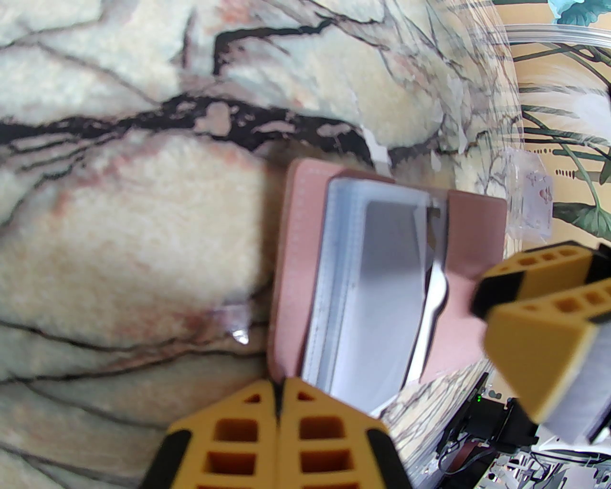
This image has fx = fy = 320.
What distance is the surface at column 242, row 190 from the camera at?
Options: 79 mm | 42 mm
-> 79 mm
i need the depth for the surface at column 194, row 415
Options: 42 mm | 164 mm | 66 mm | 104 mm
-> 66 mm
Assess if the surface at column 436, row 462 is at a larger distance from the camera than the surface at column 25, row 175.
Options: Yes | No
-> Yes
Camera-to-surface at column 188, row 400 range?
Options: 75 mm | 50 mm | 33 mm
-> 75 mm
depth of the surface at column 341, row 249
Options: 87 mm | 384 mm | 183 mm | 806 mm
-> 87 mm
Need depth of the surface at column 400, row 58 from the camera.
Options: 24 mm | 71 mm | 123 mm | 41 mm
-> 123 mm
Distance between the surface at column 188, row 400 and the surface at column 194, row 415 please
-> 10 mm
